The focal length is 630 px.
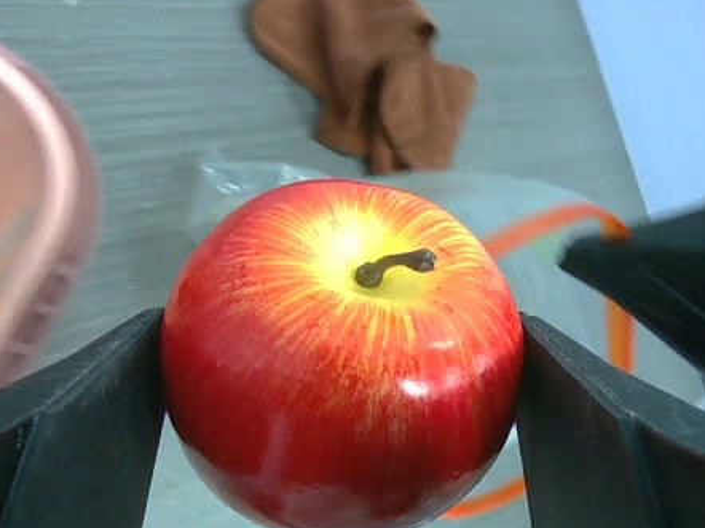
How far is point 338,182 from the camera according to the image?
0.445 feet

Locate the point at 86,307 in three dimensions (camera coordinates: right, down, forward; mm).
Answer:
(-163, 26, 381)

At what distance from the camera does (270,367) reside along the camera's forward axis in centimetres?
10.5

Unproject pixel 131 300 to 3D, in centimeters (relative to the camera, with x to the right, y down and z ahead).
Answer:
(-14.1, 2.3, 39.8)

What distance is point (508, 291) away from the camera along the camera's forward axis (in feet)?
0.428

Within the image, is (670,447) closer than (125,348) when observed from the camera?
Yes

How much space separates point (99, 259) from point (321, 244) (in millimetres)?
311

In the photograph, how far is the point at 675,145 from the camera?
79.5cm

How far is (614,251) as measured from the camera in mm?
262

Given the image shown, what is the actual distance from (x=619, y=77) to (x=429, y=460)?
822mm

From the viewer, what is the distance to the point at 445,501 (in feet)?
0.377

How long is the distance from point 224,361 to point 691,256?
0.204 m

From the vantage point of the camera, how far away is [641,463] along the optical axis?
80mm

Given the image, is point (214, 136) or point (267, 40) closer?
point (214, 136)

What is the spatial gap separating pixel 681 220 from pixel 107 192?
33.0 centimetres

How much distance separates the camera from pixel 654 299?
0.863ft

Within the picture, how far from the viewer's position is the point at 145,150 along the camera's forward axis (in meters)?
0.423

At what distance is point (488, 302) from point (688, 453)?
0.055m

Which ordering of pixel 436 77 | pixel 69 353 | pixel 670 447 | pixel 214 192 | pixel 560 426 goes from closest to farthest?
1. pixel 670 447
2. pixel 560 426
3. pixel 69 353
4. pixel 214 192
5. pixel 436 77

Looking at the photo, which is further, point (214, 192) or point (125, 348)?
point (214, 192)

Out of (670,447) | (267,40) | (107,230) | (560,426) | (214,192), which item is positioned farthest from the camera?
(267,40)

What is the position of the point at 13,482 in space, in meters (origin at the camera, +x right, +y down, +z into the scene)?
(-0.042, 0.027, 0.077)

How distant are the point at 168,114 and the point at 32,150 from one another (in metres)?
0.220
